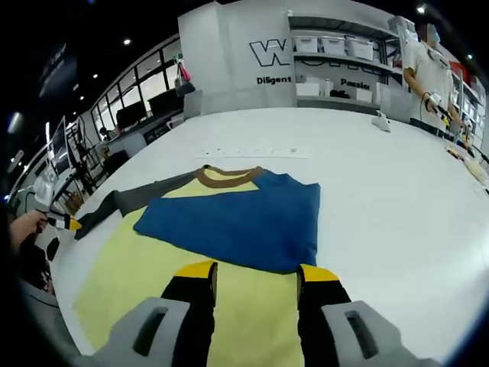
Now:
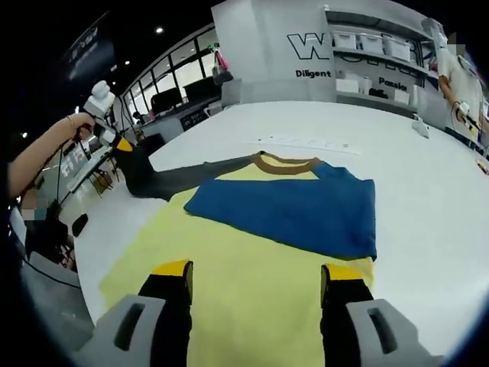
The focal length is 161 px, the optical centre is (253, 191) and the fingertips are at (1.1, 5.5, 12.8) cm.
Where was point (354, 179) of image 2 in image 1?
[297, 185]
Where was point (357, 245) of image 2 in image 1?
[294, 257]
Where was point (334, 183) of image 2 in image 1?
[274, 192]
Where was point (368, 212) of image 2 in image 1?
[309, 220]
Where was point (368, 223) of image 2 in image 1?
[308, 232]
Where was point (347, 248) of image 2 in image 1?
[284, 262]
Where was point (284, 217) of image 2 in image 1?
[223, 233]
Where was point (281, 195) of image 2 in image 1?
[218, 209]
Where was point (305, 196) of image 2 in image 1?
[244, 208]
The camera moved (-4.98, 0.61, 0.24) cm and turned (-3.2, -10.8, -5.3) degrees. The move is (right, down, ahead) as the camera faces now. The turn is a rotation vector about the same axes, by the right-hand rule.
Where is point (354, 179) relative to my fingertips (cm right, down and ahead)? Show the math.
In image 1: (297, 185)
Lens distortion: too large to triangulate
Depth by eye ≈ 23.5 cm
Right of the camera ≈ 17.0 cm
Down from the camera ≈ -2.1 cm
Offset = (right, down, depth) − fingertips = (17.0, -2.1, 23.5) − (1.1, 5.5, 12.8) = (15.9, -7.6, 10.7) cm
Would the fingertips close on that exact spot? no
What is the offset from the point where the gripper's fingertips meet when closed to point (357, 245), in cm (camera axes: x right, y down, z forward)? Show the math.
In image 1: (294, 257)
Lens distortion: too large to triangulate
Depth by eye ≈ 15.0 cm
Right of the camera ≈ 11.8 cm
Down from the camera ≈ 6.1 cm
Offset = (right, down, depth) − fingertips = (11.8, 6.1, 15.0) − (1.1, 5.5, 12.8) = (10.7, 0.6, 2.2) cm
Would the fingertips close on that exact spot? no
